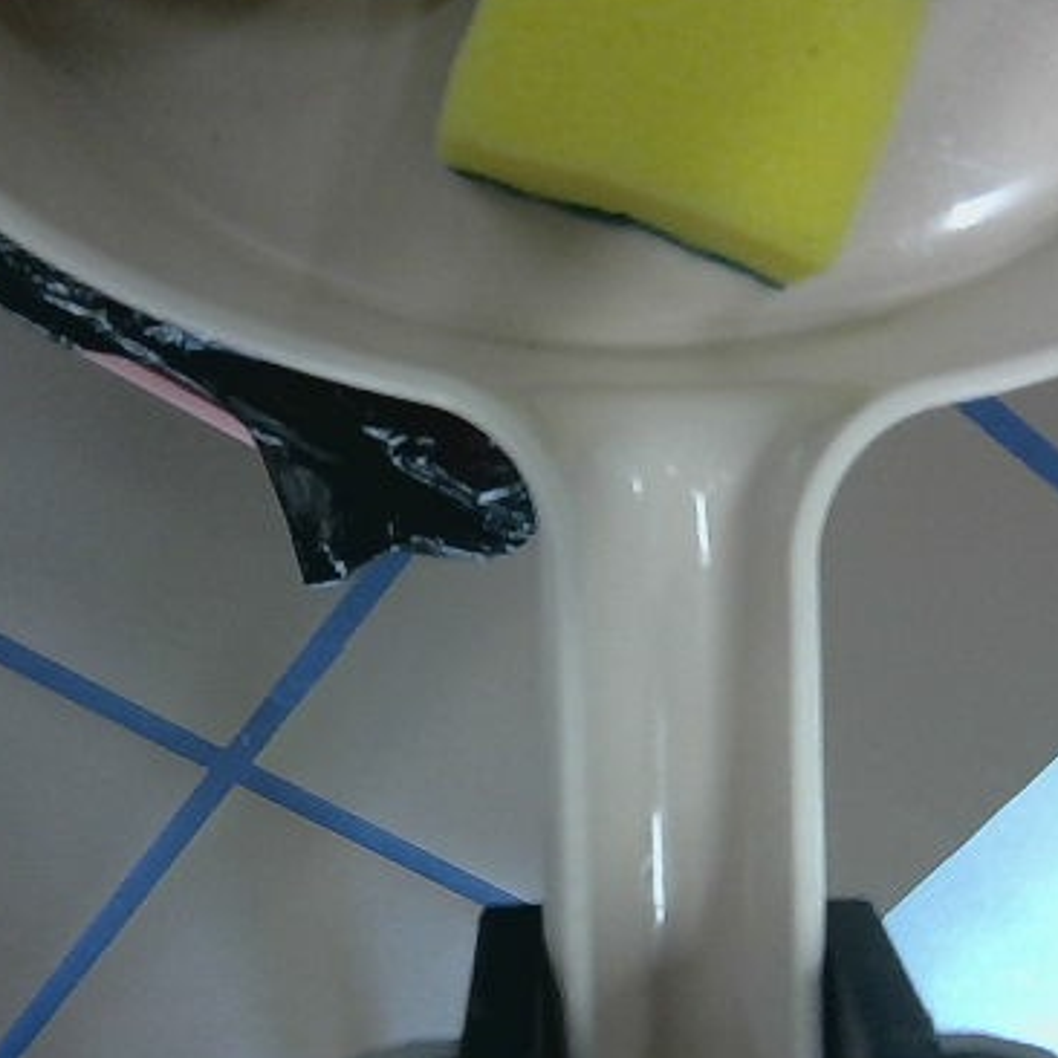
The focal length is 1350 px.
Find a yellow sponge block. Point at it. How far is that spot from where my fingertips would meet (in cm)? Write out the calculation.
Where the fingertips would meet: at (685, 975), depth ≈ 15.9 cm
Yellow sponge block: at (683, 102), depth ≈ 17.8 cm
Forward = object depth − fingertip depth = 17.8 − 15.9 = 1.9 cm
Right of the fingertips ≈ 0.1 cm
Down from the fingertips ≈ -11.0 cm
Straight-line distance = √(forward² + right² + down²) = √(1.9² + 0.1² + (-11.0)²) = 11.2 cm
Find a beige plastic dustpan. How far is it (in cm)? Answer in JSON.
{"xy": [677, 654], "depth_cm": 15.0}
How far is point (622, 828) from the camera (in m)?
0.147
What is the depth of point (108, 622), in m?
0.411
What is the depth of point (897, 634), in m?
0.448
